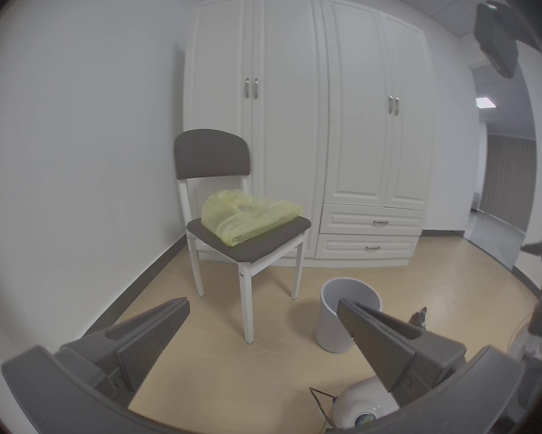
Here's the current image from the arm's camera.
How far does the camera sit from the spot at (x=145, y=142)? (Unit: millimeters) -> about 743 millimeters
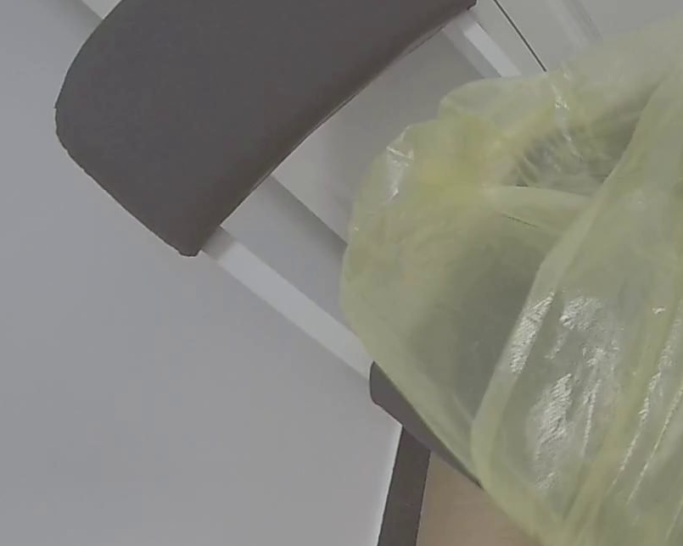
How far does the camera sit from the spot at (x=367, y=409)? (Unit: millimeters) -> about 881 millimeters
